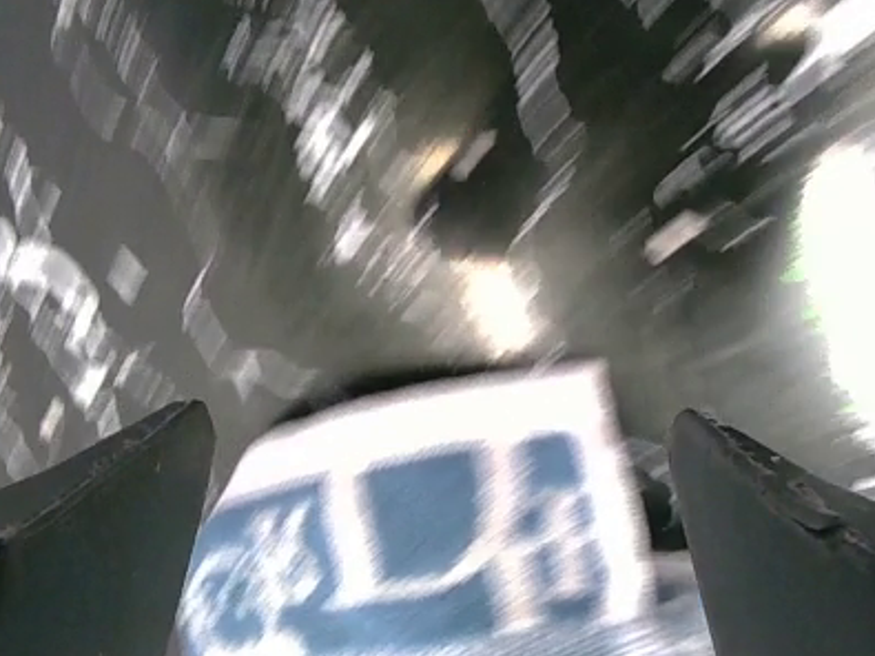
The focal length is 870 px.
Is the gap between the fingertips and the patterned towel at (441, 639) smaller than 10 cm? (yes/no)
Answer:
Yes.
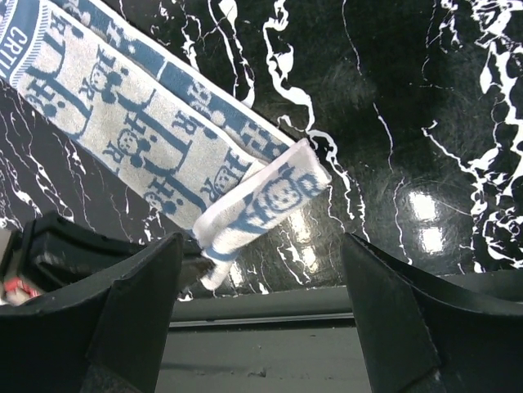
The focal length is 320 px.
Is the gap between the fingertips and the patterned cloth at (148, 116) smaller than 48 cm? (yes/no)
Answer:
Yes.
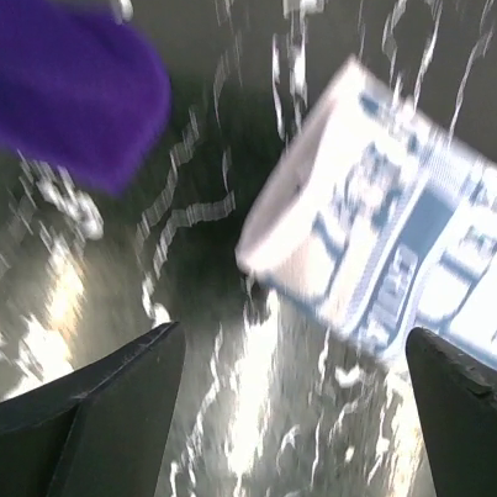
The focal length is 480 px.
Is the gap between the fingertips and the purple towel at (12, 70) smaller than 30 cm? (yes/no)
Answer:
Yes.
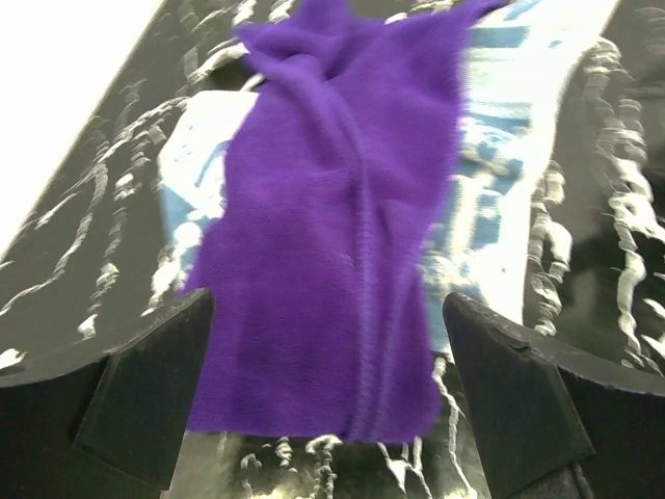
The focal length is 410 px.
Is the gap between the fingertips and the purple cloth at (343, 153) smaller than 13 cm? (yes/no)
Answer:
Yes.
